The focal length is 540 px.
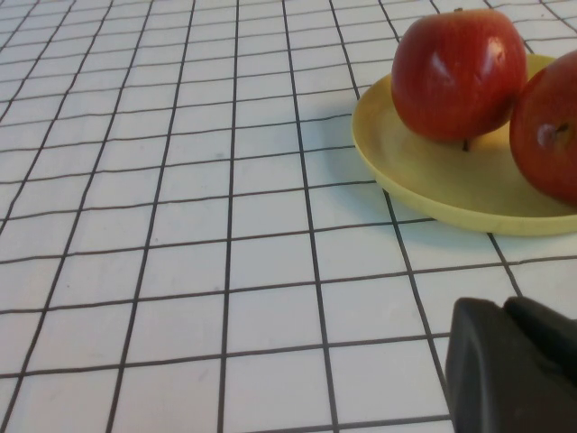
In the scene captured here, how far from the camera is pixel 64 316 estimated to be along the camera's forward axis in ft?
0.945

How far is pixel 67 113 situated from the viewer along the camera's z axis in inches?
17.69

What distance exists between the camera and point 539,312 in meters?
0.096

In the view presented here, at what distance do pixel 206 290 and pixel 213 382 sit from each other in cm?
5.6

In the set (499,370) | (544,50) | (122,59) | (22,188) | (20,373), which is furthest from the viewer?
(122,59)

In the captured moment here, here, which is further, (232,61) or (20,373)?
(232,61)

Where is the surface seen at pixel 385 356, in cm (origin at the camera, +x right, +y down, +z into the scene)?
(4.6, 6.1, 24.8)

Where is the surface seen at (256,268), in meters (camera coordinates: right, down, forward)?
(-0.016, 0.024, 0.297)

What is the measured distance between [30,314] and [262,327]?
0.416ft

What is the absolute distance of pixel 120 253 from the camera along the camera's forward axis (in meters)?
0.318

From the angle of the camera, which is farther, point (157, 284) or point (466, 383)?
point (157, 284)

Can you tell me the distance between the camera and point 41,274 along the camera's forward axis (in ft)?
1.026

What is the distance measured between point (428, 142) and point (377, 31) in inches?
7.27

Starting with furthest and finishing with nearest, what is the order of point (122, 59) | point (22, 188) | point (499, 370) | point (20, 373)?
1. point (122, 59)
2. point (22, 188)
3. point (20, 373)
4. point (499, 370)

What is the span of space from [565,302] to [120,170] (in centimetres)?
28.5

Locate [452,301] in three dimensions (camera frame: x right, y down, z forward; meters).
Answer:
(0.081, 0.038, 0.266)

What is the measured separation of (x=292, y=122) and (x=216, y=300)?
170 mm

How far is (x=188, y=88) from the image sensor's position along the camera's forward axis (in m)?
0.457

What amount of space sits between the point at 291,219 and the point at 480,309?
227 mm

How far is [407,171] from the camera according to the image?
1.111 ft

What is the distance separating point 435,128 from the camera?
321 millimetres

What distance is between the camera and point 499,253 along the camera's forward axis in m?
0.285

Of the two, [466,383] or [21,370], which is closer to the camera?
[466,383]
